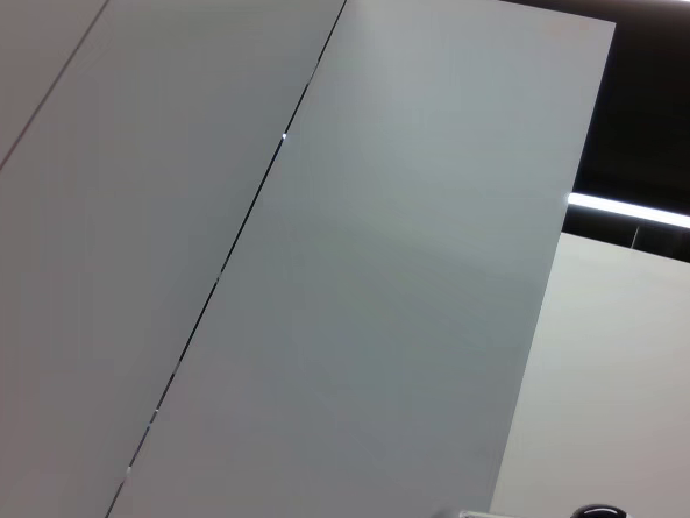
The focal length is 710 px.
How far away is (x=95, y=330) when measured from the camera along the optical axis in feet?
2.28

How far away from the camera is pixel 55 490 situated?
0.70 meters

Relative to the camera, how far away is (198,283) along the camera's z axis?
2.884 ft

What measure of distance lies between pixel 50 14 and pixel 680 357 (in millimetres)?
2768

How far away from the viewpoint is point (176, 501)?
2.640 ft

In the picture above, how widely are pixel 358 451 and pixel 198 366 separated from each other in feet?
0.73

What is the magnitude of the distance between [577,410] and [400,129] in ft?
6.37

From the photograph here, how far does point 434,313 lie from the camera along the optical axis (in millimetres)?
879

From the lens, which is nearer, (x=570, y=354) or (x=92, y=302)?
(x=92, y=302)

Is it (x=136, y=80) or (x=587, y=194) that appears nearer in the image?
(x=136, y=80)

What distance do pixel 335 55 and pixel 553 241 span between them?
1.420ft

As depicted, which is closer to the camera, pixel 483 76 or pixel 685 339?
pixel 483 76

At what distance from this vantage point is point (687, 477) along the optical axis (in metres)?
2.54

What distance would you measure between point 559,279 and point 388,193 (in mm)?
2176

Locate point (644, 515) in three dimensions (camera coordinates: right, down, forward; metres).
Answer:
(1.010, 0.868, 2.448)

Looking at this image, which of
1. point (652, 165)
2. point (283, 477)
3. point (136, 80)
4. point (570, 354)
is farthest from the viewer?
point (652, 165)

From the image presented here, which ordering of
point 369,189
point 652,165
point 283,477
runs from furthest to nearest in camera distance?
point 652,165
point 369,189
point 283,477

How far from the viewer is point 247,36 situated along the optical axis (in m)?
0.84

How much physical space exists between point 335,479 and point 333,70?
59.2 centimetres

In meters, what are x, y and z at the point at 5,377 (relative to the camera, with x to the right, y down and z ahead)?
(-0.281, 0.098, 0.587)

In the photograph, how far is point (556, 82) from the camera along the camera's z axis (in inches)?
40.19

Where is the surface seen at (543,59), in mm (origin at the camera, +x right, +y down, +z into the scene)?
(288, -289, 1040)

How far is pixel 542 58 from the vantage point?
1.04 m
